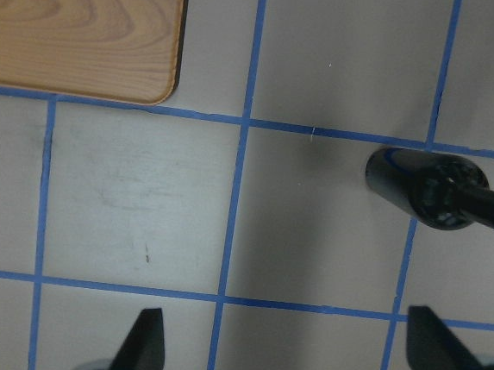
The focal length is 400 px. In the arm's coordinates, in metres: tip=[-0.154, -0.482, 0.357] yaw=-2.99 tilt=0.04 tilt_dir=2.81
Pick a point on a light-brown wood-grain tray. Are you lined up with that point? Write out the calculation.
Light-brown wood-grain tray: pixel (95, 31)
Where the gripper would land: (251, 182)
Gap right in the image ≈ -0.188 m
Gap up in the image ≈ 0.189 m
Image right, in the arm's axes = (cos(yaw), sin(yaw)) = (cos(-2.99), sin(-2.99)) = (-0.989, -0.151)
Image up, in the arm's axes = (-sin(yaw), cos(yaw)) = (0.151, -0.989)
Move = gap right × image right + gap up × image up = -0.188 × (-0.989, -0.151) + 0.189 × (0.151, -0.989) = (0.214, -0.159) m
Goal = tip + move = (-0.154, -0.482) + (0.214, -0.159) = (0.060, -0.641) m
Distance to move = √(0.214² + (-0.159)²) = 0.267 m
Lined up (within 0.02 m)? 0.267 ≥ 0.02, so no
